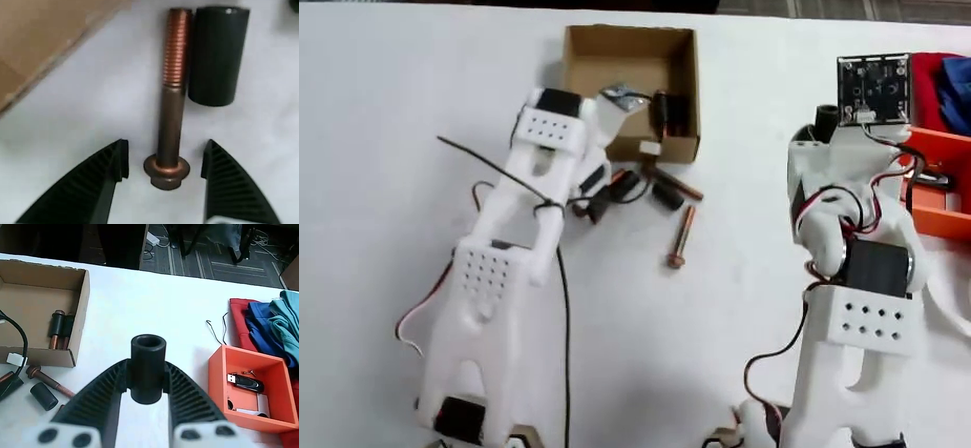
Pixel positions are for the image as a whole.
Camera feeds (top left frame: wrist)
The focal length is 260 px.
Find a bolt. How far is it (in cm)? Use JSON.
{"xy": [170, 118], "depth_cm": 12.1}
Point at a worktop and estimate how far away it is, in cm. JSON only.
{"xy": [279, 118], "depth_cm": 12.7}
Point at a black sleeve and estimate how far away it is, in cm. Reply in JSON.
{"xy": [219, 53], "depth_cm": 10.3}
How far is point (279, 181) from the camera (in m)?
0.142
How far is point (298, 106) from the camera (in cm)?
12.5
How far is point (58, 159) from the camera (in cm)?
13.7
